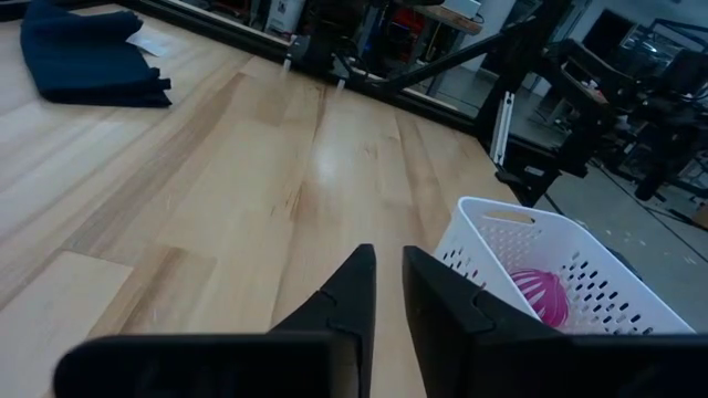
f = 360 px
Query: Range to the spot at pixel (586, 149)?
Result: approx. 81.2 centimeters
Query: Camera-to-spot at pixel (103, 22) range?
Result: approx. 45.3 centimeters
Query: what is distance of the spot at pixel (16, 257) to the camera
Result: approx. 20.8 centimeters
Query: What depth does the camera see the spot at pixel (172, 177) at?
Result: approx. 31.3 centimeters
